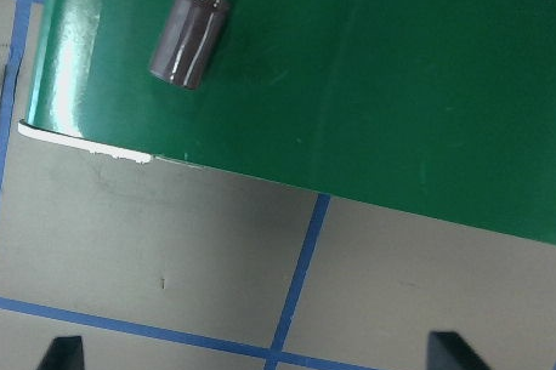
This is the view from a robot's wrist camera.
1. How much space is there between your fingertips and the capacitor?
18.3 cm
